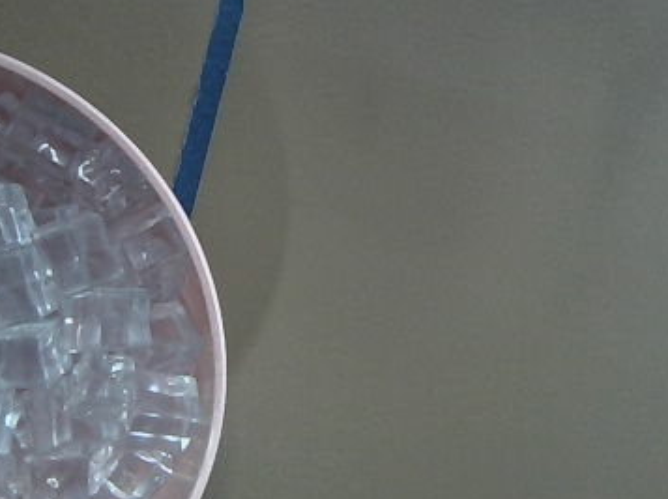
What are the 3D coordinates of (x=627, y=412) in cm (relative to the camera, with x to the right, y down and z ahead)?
(12.5, 6.9, 36.3)

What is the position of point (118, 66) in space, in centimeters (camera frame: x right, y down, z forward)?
(-8.6, -7.3, 35.0)

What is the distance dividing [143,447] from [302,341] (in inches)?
3.27

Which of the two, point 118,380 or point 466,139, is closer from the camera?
point 118,380

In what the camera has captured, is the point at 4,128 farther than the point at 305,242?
No

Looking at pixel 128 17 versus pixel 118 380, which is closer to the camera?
pixel 118 380

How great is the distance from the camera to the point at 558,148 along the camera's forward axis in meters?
0.351

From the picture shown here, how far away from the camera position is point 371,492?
1.206 feet

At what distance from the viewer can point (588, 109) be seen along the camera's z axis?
0.349 metres

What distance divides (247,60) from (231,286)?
9.2 centimetres

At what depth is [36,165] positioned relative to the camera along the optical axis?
291 millimetres

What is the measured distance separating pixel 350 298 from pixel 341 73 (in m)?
0.092

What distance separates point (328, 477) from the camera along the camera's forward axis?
1.204 ft

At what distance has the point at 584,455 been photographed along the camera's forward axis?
0.365 meters

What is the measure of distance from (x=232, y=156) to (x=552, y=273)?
141mm

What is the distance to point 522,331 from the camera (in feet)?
1.181

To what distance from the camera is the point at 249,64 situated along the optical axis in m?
0.349

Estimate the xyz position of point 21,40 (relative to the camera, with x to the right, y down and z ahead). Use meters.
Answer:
(-0.124, -0.083, 0.349)

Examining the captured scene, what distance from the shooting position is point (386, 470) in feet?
1.202

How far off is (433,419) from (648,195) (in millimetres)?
130

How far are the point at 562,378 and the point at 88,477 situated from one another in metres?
0.191
